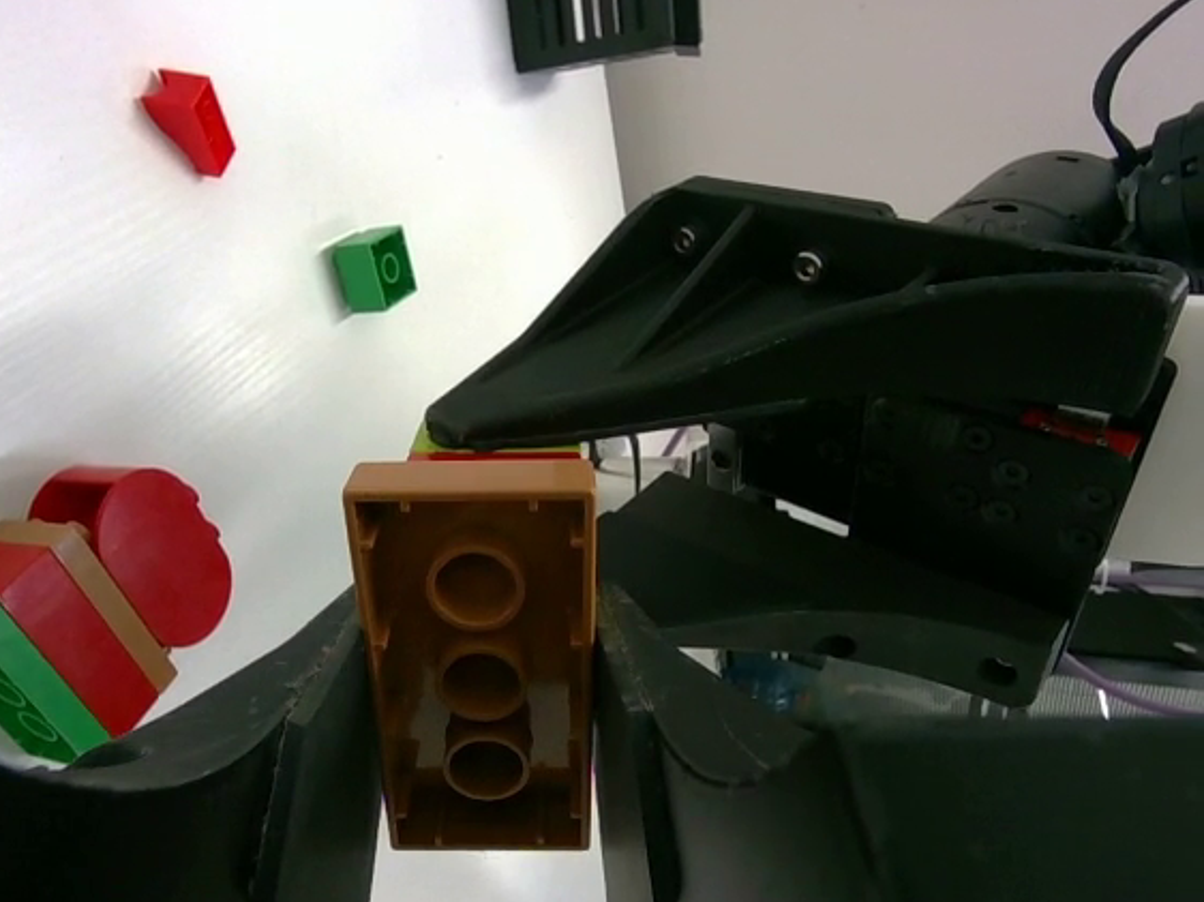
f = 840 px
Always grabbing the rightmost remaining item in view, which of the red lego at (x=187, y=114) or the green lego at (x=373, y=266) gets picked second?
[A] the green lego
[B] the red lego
B
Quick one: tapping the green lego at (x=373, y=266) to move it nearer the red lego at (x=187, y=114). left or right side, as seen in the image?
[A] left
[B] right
B
